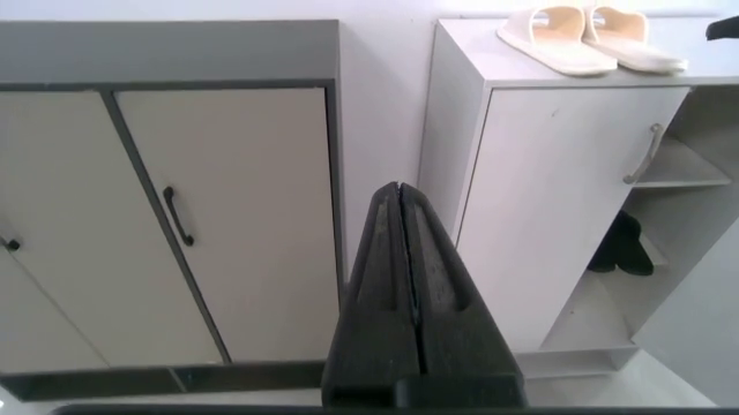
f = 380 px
If I'm looking through this camera, how far away is the spot at column 536, row 271 (centimeters)? Just the number.
60.1

The spot at column 616, row 158 and the spot at column 25, row 341: which of them is farther from the lens?
spot at column 25, row 341

I want to know how far the spot at column 29, row 238 is from the camera. Use centimeters. Just the number.
49.9

What distance is there between the spot at column 25, row 341 and the spot at column 501, row 163 (centimeters)? Just the number.
82.4

What is the depth value of the spot at column 196, row 337 (centimeters)? Just the number.
67.1

Please report the distance between the lens and the spot at column 569, row 205. Use centimeters. Just the number.
51.4

How far back from the lens is the spot at column 501, row 163 (centimeters)? Just the number.
46.2

How far do you reckon the spot at column 536, row 271 is from the spot at column 569, row 205 (centimeters)? Just the number.
13.6

